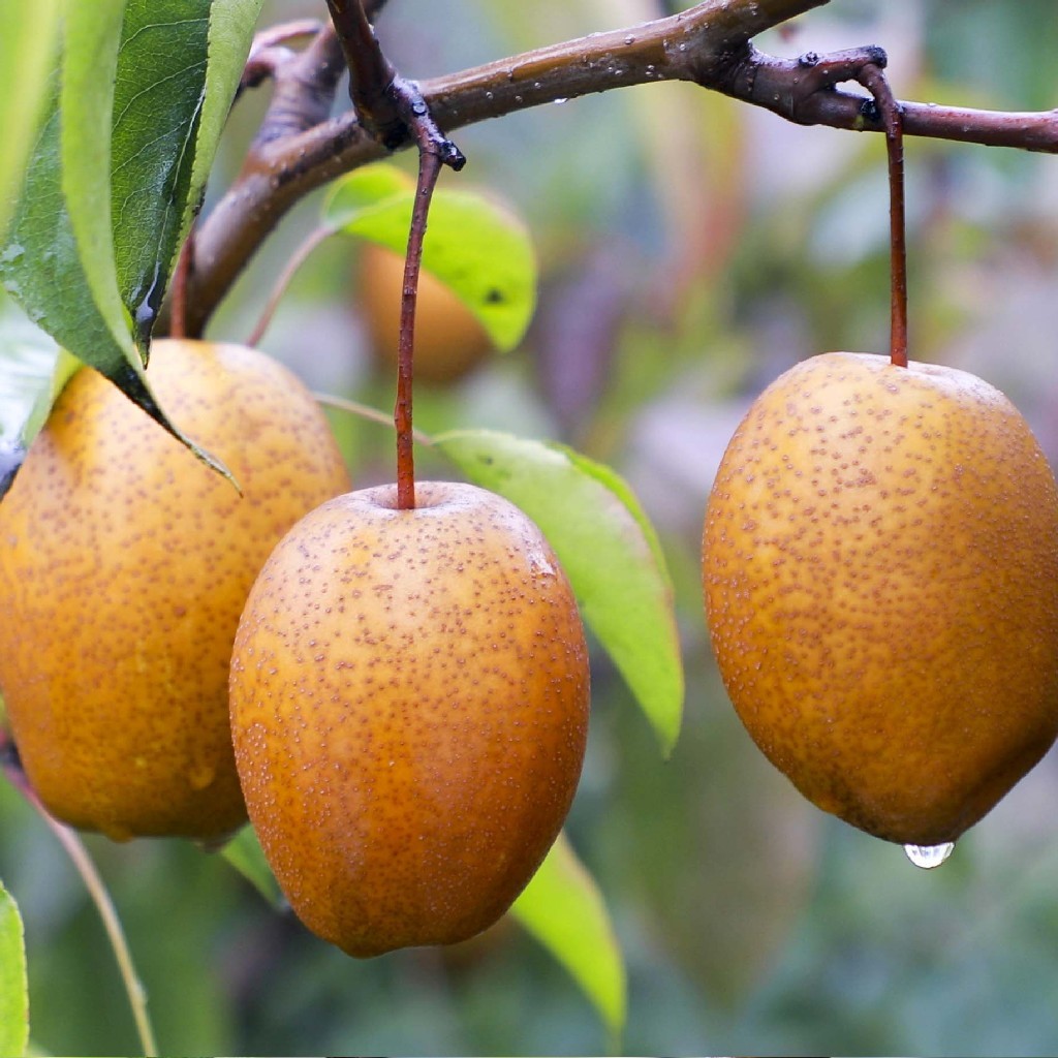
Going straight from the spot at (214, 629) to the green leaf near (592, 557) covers 88 millimetres.
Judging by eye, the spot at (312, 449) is 419 millimetres from the camera.
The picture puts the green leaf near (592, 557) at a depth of 452 millimetres.
